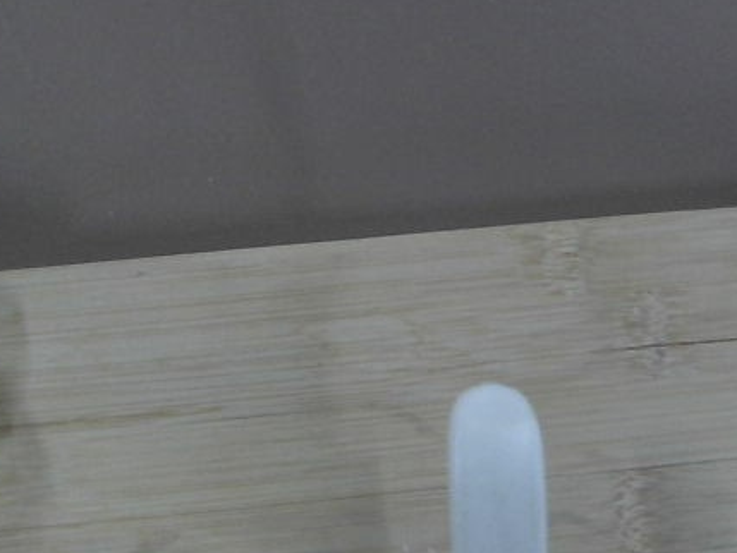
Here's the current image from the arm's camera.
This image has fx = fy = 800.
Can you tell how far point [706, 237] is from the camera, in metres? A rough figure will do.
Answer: 0.20 metres
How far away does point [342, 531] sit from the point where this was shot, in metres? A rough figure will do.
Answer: 0.20 metres
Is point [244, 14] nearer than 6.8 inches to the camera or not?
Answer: no
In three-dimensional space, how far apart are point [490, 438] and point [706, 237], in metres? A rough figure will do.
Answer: 0.09 metres
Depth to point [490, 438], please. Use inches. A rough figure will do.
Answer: 6 inches
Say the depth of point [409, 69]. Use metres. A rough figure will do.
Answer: 0.22 metres
